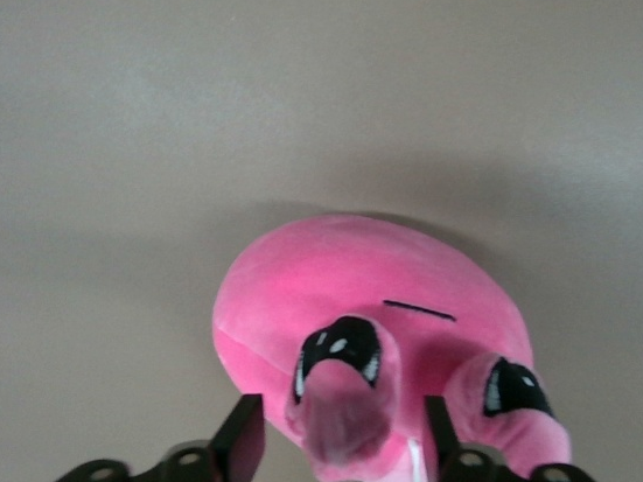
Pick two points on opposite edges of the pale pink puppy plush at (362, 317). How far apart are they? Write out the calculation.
Real size ≈ 14.2 cm
Opposite edges: (323, 216), (425, 477)
Size in pixels = √((425 − 323)² + (477 − 216)²) = 280 px
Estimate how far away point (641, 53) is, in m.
0.30
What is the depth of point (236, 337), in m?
0.22
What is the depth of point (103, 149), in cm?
29.8
